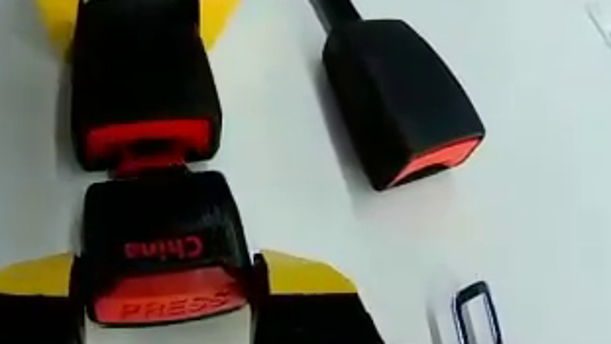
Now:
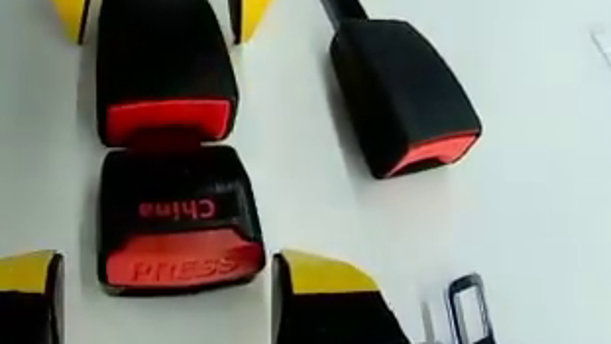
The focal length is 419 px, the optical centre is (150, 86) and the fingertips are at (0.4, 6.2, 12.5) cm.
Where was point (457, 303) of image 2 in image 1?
[464, 313]
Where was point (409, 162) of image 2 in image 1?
[411, 171]
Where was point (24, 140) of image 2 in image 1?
[13, 165]
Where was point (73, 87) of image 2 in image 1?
[53, 112]
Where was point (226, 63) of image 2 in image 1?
[208, 80]
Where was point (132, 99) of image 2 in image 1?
[111, 122]
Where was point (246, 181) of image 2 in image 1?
[234, 211]
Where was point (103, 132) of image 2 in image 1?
[82, 157]
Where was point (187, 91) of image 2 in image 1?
[167, 111]
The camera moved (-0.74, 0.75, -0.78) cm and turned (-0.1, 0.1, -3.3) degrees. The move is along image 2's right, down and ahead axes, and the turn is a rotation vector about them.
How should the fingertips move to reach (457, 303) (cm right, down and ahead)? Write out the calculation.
Match in image 1: (464, 313)
Lens distortion: too large to triangulate
Depth by eye ≈ 12.0 cm
Right of the camera ≈ 12.6 cm
Down from the camera ≈ 8.9 cm
From the fingertips = (right, down, depth) − fingertips = (12.6, 8.9, 12.0) − (0.4, 6.2, 12.5) = (12.2, 2.7, -0.5) cm
Between the fingers? no
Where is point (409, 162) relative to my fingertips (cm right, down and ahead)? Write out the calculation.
Match in image 1: (411, 171)
Lens distortion: too large to triangulate
Depth by eye ≈ 14.5 cm
Right of the camera ≈ 10.5 cm
Down from the camera ≈ 3.1 cm
From the fingertips = (right, down, depth) − fingertips = (10.5, 3.1, 14.5) − (0.4, 6.2, 12.5) = (10.1, -3.1, 2.0) cm
Between the fingers? no
